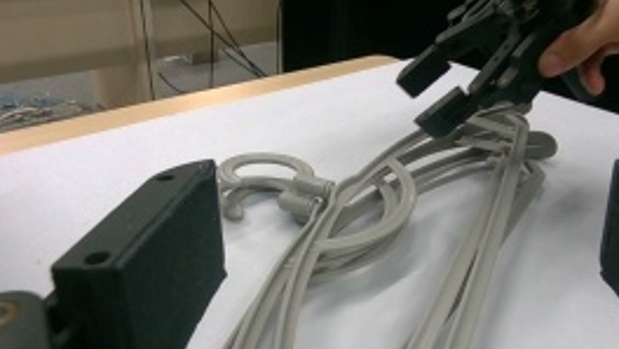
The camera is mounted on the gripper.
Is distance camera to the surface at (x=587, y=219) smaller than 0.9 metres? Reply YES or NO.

YES

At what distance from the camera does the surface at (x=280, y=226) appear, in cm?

The depth is 35.8 centimetres.

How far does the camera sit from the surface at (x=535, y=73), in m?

Its depth is about 0.305 metres.

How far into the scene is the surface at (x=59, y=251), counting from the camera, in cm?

Estimated at 33.3 centimetres.

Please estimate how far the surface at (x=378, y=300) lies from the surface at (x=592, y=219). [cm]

Close to 19.2 centimetres.

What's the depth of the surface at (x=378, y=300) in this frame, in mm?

Maybe 292 millimetres.

